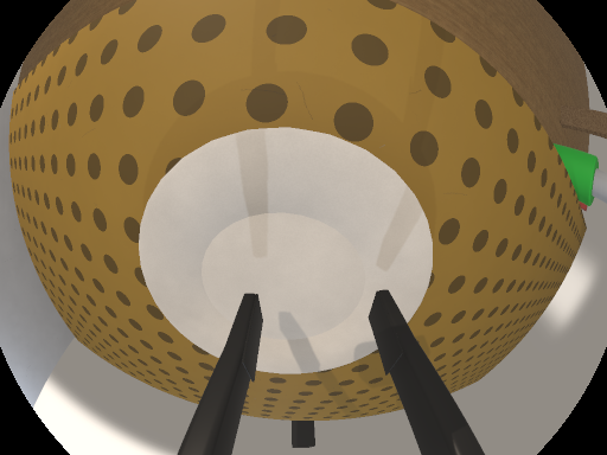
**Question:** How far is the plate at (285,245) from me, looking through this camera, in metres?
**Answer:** Looks like 0.100 m.

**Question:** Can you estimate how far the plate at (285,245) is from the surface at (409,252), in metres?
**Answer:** approx 0.064 m

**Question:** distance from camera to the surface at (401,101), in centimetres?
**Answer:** Roughly 7.5 cm from the viewpoint.

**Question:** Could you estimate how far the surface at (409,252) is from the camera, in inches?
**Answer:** Somewhere near 3.7 in.

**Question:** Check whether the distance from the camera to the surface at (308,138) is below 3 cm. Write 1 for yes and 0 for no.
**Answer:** 0

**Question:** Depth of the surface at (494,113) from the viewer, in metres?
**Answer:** Around 0.071 m.

